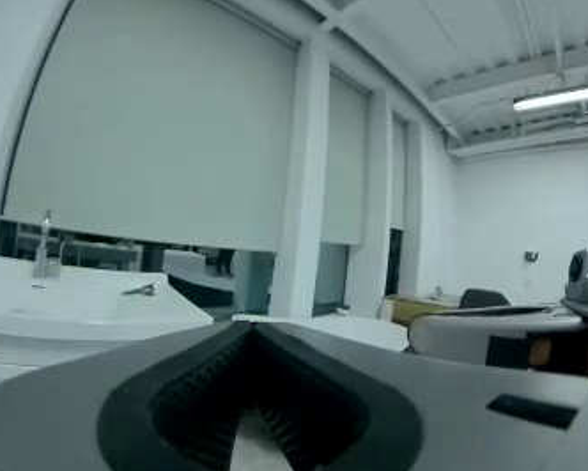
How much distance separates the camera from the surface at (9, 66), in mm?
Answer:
524 millimeters
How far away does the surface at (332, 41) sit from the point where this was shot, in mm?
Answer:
1777 millimeters
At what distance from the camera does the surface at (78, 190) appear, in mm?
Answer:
919 millimeters
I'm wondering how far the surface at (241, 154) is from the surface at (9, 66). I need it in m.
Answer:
1.232 meters
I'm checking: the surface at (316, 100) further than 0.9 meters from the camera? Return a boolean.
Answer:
true
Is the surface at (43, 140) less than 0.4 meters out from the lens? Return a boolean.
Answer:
false
